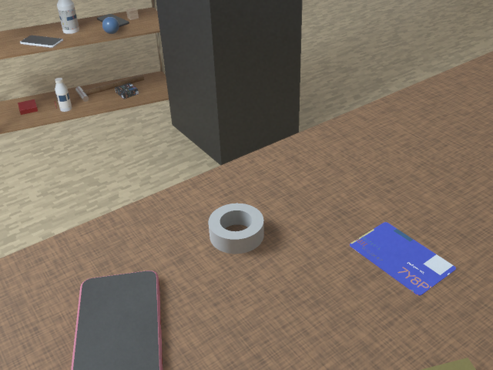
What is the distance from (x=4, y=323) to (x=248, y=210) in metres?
0.24

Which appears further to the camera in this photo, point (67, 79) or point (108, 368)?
point (67, 79)

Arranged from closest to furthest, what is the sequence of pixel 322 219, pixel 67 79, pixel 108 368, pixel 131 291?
pixel 108 368, pixel 131 291, pixel 322 219, pixel 67 79

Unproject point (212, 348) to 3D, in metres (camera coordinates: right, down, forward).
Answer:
(-0.028, 0.133, 0.460)

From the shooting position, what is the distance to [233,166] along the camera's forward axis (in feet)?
2.18

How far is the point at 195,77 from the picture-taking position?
77.68 inches

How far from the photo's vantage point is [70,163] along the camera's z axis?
2.12 m

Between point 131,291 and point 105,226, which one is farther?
point 105,226

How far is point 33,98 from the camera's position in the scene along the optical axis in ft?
8.31

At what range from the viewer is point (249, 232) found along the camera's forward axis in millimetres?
542

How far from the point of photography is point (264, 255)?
1.783 feet

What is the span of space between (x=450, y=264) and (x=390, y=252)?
5.4 centimetres

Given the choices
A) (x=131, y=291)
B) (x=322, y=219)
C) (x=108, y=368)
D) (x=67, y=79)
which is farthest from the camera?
(x=67, y=79)

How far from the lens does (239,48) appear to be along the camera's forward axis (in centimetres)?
185.4

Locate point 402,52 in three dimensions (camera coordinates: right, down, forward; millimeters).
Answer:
(776, -658, 2807)

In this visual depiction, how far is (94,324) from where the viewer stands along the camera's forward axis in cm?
47.3

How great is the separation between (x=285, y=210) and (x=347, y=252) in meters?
0.09

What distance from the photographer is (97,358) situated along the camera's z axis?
0.45 m

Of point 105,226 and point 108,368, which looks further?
point 105,226

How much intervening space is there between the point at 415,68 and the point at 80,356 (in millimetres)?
2501

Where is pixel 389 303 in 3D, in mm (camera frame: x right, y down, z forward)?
(124, 103, 491)

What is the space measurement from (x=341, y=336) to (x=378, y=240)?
0.410ft

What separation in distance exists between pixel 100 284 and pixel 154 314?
0.07 m
